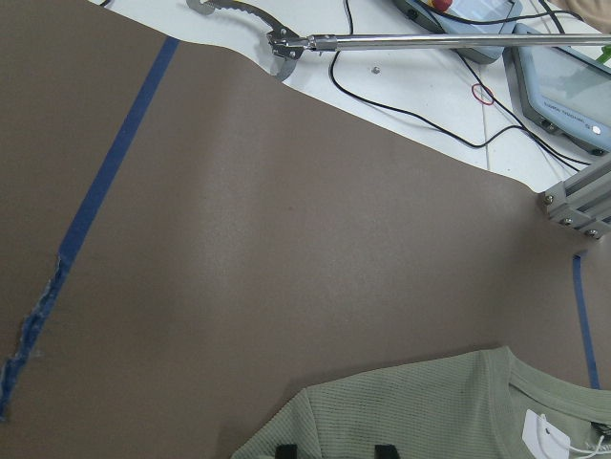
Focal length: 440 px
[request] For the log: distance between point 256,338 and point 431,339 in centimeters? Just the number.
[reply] 12.9
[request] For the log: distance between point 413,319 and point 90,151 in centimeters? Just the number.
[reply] 24.4
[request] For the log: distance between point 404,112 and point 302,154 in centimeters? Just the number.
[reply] 29.1
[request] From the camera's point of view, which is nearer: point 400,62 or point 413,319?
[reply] point 413,319
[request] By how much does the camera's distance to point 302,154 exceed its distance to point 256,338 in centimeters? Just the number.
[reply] 7.9
